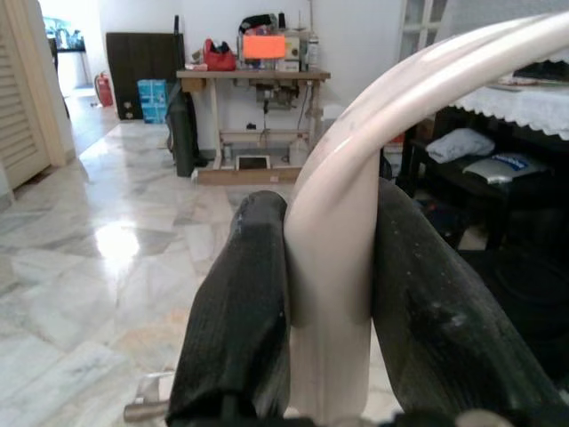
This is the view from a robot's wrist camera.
Input: Measure the straight-line distance from the spot at pixel (4, 386) to the spot at pixel (59, 339).
A: 49.9 cm
B: 24.3 cm
C: 34.8 cm
D: 17.0 cm
Output: D: 17.0 cm
Input: How far is the spot at pixel (347, 345) away from the spot at pixel (335, 355)?
Output: 0.4 cm
Input: what depth is the spot at pixel (347, 345) at
A: 5.8 cm
B: 12.5 cm
C: 8.5 cm
Output: C: 8.5 cm
Input: In this picture, how far from the camera is the spot at pixel (342, 174)?
A: 21.4 cm
B: 6.4 cm
C: 39.1 cm
D: 11.7 cm
Output: B: 6.4 cm
Input: Which is further off, the spot at pixel (41, 335) or the spot at pixel (4, 386)?
A: the spot at pixel (41, 335)
B: the spot at pixel (4, 386)
Output: A: the spot at pixel (41, 335)
